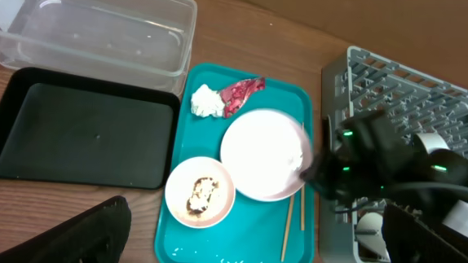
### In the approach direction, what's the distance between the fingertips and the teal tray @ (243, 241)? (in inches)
approx. 10.7in

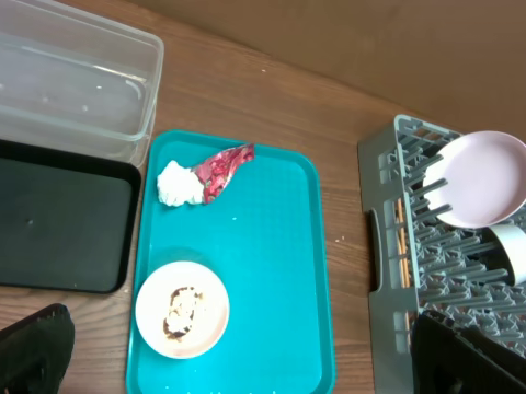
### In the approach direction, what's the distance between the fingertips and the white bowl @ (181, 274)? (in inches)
approx. 12.5in

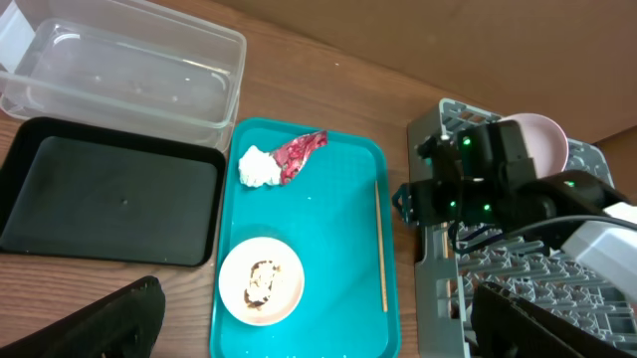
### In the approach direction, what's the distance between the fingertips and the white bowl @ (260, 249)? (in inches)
approx. 12.7in

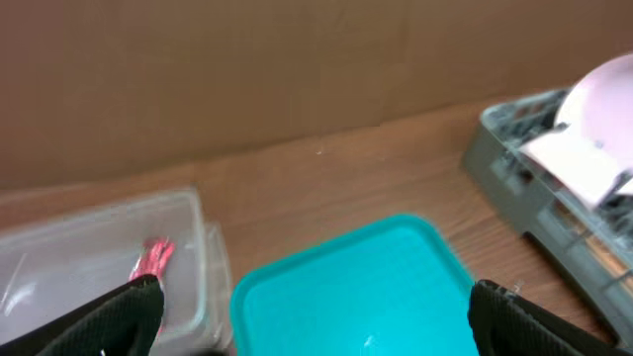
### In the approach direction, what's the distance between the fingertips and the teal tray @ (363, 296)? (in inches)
approx. 9.4in

